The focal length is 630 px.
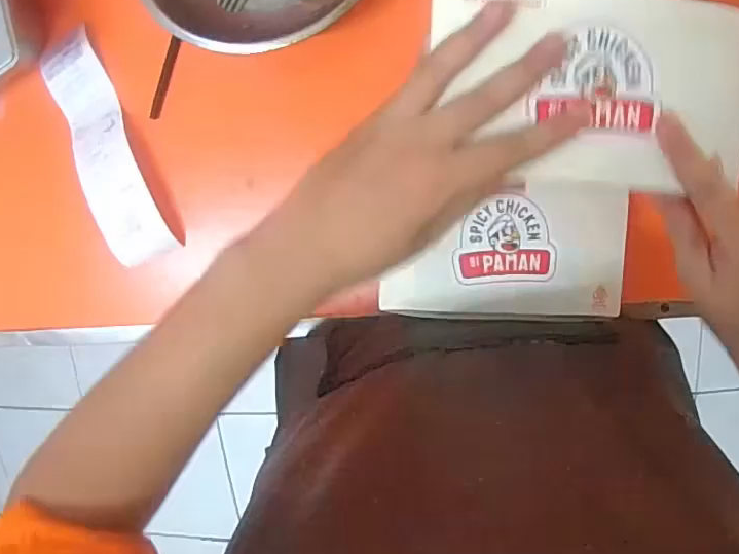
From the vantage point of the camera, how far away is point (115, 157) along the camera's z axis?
0.51 metres

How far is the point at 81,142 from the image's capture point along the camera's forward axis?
0.51m

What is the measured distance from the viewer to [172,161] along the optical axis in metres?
0.52

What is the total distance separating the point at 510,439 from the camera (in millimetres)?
296

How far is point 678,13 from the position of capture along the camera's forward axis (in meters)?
0.29

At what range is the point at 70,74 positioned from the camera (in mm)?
503

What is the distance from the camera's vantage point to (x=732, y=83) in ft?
0.98

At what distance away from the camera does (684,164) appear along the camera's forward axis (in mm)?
313

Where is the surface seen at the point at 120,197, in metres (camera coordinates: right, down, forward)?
(-0.215, -0.068, 0.511)

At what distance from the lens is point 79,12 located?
50.3 cm
